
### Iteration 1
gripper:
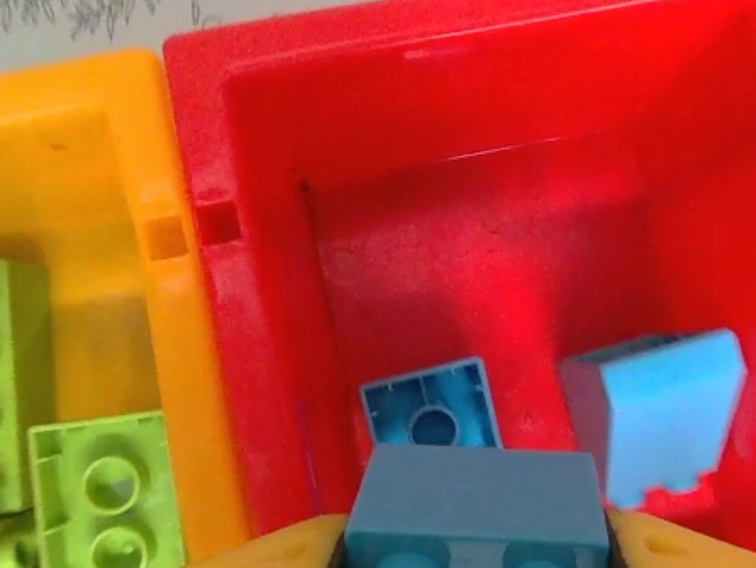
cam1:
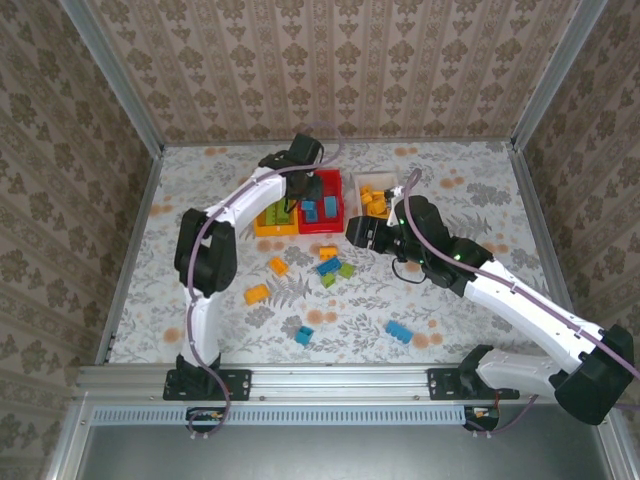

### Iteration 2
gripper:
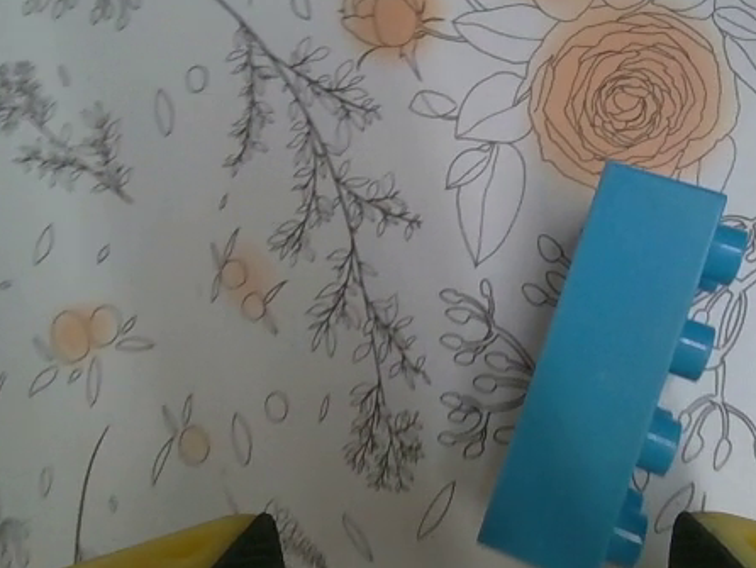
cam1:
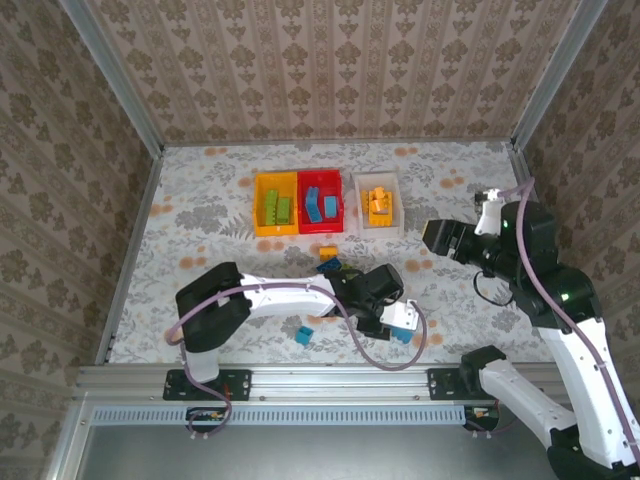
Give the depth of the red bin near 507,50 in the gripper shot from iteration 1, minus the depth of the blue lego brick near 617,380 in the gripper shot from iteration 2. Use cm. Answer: 2.5 centimeters
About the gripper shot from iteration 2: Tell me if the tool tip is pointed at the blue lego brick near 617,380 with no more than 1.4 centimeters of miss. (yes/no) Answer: no
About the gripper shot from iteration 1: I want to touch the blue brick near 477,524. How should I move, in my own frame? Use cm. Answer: right 0.0 centimeters; up 1.3 centimeters; back 0.9 centimeters
